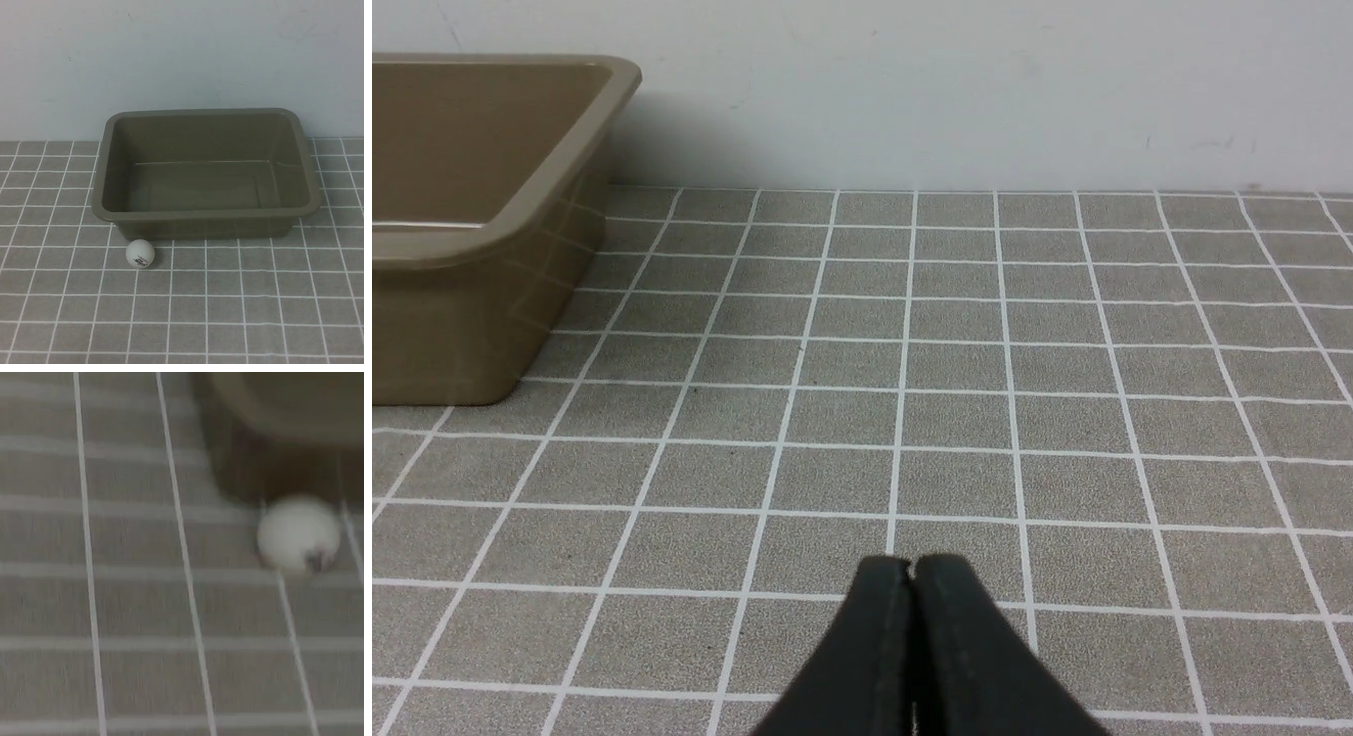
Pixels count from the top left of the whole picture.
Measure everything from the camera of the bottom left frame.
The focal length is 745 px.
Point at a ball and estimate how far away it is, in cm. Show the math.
Pixel: (299, 534)
Edge pixels: (256, 536), (340, 536)
Apparent size = 340 - 256 = 84 px
True size ≈ 4.1 cm
Depth = focal length * true size / apparent size = 745 * 4.1 / 84 = 36.4 cm
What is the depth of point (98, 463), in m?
0.36
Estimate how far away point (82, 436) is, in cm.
36.6
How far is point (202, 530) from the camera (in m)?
0.36
